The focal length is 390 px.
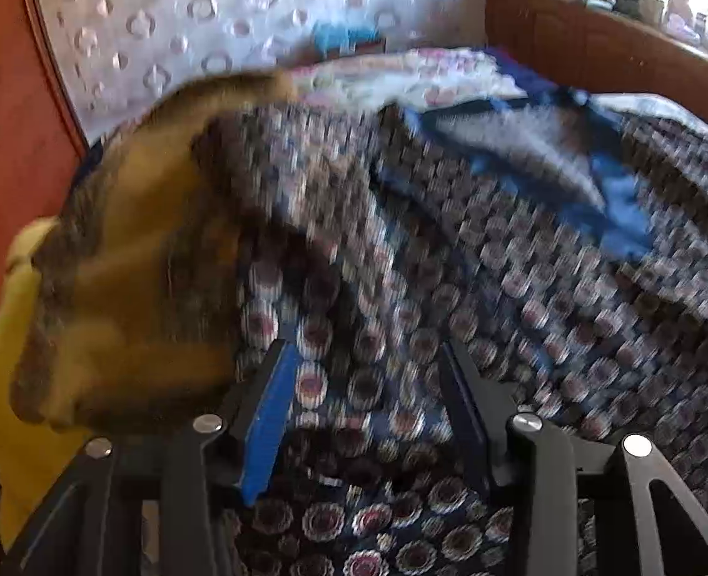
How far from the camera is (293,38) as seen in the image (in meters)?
1.638

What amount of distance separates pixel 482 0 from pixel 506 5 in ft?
0.649

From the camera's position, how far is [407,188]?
0.808ft

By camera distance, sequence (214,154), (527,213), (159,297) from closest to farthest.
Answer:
1. (159,297)
2. (214,154)
3. (527,213)

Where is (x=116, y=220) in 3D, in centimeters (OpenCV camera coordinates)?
(-13.6, -3.5, 18.6)

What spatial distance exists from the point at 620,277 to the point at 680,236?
79mm

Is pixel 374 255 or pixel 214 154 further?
pixel 374 255

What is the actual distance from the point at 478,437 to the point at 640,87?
65.23 inches

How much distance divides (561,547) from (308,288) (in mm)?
129

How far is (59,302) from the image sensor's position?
158mm

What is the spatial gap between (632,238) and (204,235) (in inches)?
10.15

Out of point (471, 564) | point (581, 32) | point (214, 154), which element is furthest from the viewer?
point (581, 32)

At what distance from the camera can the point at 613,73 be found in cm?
113.1

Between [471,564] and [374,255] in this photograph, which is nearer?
[471,564]

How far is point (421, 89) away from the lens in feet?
3.334

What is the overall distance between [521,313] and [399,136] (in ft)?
0.570

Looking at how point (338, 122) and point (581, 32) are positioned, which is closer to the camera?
point (338, 122)

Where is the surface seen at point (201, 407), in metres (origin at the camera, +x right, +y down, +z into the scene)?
(-0.058, 0.046, 0.134)

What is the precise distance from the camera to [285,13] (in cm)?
152.6

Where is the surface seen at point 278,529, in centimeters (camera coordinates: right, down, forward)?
(-3.0, 9.4, 12.5)

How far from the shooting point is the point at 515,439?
72 millimetres

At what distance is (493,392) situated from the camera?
0.286 feet

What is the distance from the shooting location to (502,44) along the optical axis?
1.747 m
